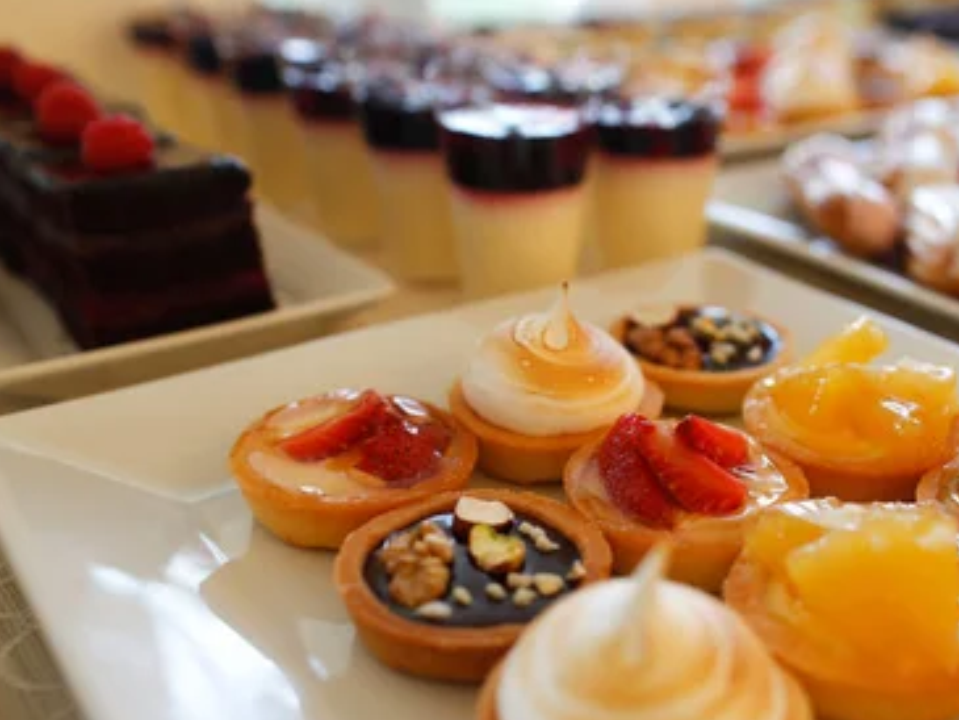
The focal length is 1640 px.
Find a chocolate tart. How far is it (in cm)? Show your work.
Pixel: (476, 613)
Edges: (353, 618), (602, 540)
Apparent size = √((602 − 353)² + (618 − 540)²) = 261 px
Real size ≈ 5.1 cm
Depth = focal length × real size ÷ apparent size = 1640 × 5.1 ÷ 261 = 32.0 cm
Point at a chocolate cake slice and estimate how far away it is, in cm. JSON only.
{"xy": [103, 222], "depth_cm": 43.2}
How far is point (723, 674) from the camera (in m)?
0.279
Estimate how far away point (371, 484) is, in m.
0.362
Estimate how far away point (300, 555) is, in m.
0.355
